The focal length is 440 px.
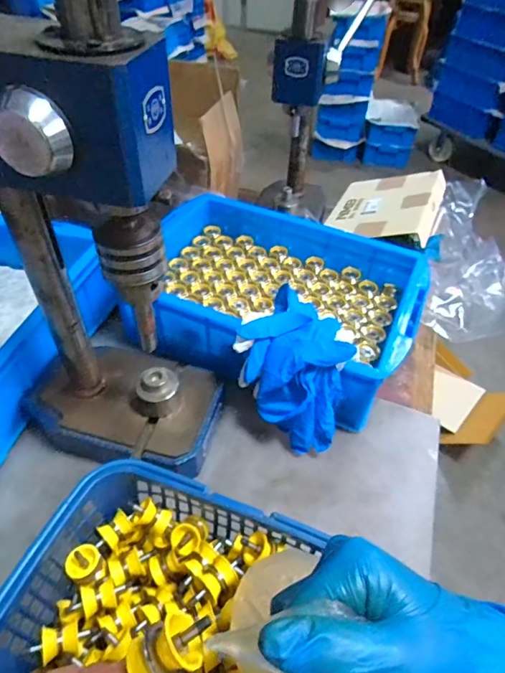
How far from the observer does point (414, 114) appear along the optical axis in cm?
214.8

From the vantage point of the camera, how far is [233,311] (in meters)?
0.555

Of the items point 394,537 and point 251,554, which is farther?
point 394,537

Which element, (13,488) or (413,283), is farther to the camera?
(413,283)

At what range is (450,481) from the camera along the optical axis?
1.055 meters

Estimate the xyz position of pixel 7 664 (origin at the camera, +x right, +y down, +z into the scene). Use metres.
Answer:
(-0.163, 0.218, 0.293)

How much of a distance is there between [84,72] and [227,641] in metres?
0.273

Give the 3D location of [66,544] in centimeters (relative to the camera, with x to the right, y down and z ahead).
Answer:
(-14.4, 16.1, 34.2)

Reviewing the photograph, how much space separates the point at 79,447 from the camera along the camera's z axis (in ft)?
1.479

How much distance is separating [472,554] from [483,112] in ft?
5.871

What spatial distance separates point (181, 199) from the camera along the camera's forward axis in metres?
0.709

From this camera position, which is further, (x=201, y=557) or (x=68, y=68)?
(x=201, y=557)

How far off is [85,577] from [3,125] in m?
0.313

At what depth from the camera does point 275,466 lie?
48.5 cm

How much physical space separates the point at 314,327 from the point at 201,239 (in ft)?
0.926

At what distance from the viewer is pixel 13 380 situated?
459mm

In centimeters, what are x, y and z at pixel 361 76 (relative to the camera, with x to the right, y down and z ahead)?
(47.0, -112.4, 190.5)

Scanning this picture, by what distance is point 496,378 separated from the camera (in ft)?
4.234

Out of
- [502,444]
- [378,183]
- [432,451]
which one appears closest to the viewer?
[432,451]

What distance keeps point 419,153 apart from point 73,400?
7.596ft

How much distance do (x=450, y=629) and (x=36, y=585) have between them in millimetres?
276

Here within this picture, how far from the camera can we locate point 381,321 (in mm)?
547

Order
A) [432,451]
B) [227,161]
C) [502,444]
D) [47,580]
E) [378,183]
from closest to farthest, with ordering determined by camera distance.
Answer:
[47,580] < [432,451] < [227,161] < [378,183] < [502,444]
